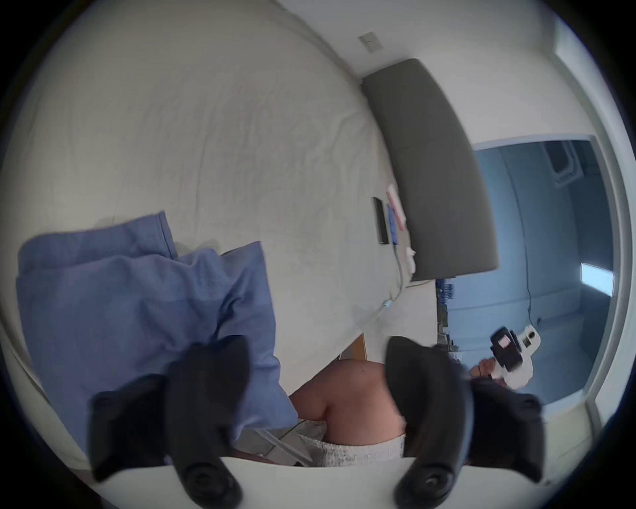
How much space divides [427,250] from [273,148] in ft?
2.96

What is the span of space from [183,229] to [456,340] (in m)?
5.45

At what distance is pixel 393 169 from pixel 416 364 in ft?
3.62

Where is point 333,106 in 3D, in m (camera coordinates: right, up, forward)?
(0.048, 0.455, 0.458)

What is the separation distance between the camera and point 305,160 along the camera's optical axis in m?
0.31

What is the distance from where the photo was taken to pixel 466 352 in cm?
315.8

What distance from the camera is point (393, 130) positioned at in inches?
35.78

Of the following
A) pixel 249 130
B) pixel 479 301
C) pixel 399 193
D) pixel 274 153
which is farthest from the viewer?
pixel 479 301

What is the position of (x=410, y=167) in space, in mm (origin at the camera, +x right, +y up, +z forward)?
(508, 479, 883)

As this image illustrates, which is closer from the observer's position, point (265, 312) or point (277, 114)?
point (265, 312)

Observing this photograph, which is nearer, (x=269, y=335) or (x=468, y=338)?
(x=269, y=335)

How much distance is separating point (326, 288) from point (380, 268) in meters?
0.28

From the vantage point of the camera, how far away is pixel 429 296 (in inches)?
37.14

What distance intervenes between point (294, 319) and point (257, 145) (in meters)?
0.24

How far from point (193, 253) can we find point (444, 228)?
1012 mm

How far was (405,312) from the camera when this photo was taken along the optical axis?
102.6cm

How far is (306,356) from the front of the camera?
0.24 m

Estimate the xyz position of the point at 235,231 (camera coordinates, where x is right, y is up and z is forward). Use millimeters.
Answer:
(-89, 25, 189)

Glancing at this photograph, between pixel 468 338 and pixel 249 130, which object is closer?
pixel 249 130

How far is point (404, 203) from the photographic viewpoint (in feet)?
3.06

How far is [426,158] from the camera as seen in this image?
818 millimetres

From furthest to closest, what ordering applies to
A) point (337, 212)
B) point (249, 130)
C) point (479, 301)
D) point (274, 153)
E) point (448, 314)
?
point (448, 314)
point (479, 301)
point (337, 212)
point (274, 153)
point (249, 130)

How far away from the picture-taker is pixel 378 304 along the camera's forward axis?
492 millimetres
